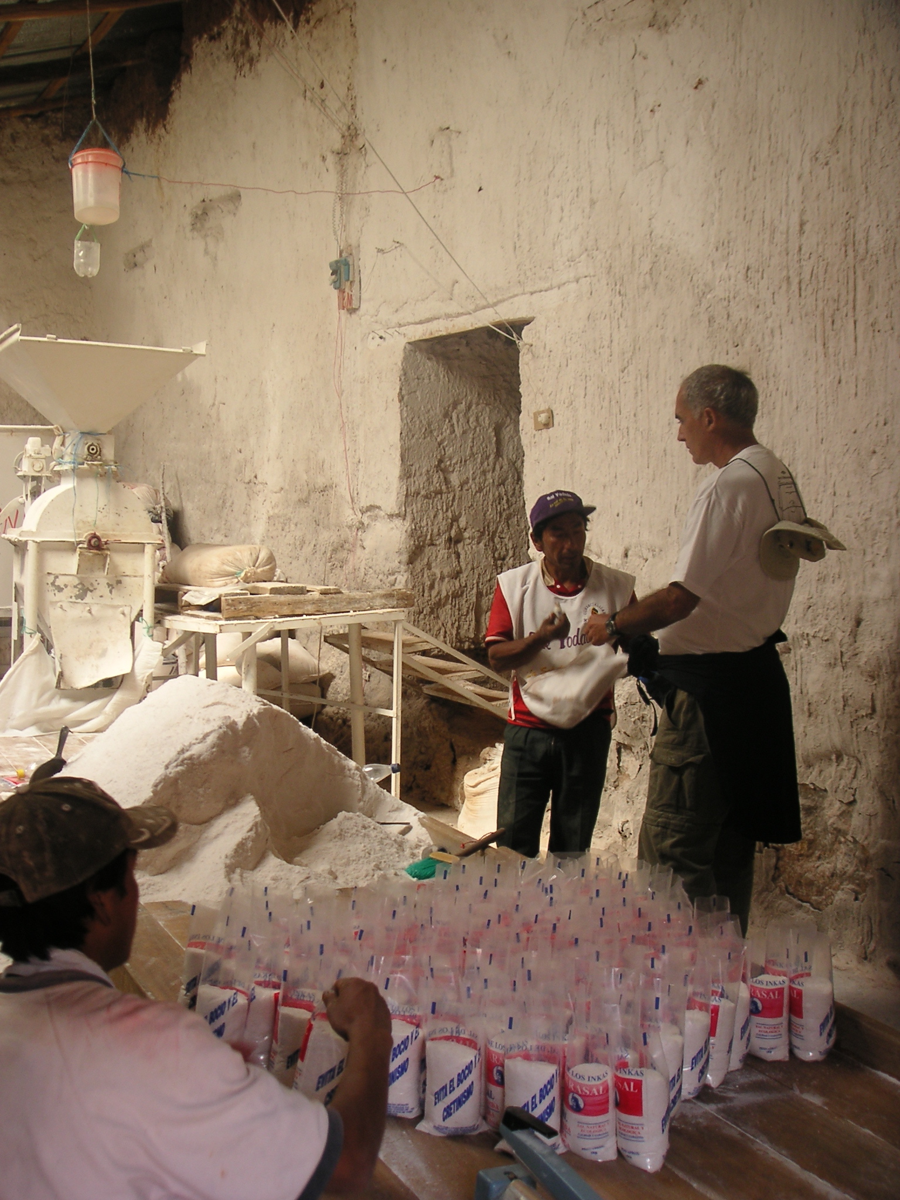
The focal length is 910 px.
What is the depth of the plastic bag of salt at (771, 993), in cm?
140.2
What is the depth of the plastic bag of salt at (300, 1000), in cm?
136.3
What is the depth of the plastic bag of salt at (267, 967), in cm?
141.6
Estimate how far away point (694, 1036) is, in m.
1.289
